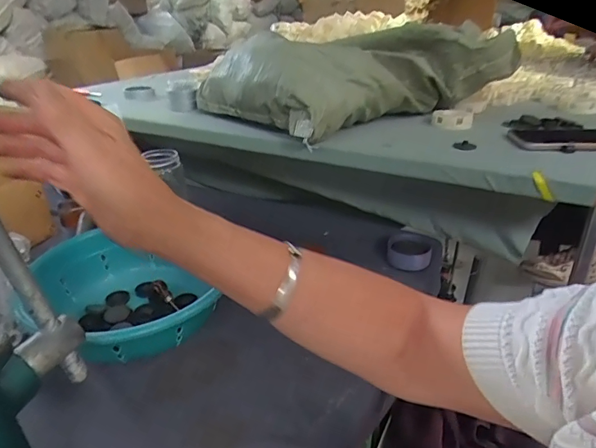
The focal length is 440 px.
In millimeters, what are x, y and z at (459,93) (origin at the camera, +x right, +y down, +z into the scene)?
(297, -240, 803)

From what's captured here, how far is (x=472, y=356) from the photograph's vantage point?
11.13 inches

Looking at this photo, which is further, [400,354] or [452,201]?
[452,201]

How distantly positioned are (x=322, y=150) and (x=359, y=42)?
0.297 metres

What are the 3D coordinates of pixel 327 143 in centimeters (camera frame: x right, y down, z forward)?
(4.3, -11.8, 64.4)

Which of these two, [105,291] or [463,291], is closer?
[105,291]

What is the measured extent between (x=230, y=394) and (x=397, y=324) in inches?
9.38

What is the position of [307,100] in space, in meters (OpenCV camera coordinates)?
(0.014, -0.193, 0.683)

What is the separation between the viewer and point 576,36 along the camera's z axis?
6.206 feet

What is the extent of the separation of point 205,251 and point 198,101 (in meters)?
0.603

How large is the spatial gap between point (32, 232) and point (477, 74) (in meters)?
0.835

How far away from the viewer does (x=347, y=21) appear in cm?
107.0

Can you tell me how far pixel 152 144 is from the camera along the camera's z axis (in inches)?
37.17

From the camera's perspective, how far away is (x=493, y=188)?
0.566 metres

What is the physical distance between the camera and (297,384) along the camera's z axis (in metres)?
0.482

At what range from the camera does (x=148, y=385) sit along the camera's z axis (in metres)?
0.485

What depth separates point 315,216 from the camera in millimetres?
1024

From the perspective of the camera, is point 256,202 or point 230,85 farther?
point 256,202

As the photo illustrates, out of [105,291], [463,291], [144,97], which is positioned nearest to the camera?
[105,291]

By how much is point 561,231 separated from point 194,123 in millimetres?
1053

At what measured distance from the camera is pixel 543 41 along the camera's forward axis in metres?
1.575

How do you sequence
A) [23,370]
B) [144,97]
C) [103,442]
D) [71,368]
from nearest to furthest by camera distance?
[23,370], [71,368], [103,442], [144,97]

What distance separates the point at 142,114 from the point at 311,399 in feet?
2.744
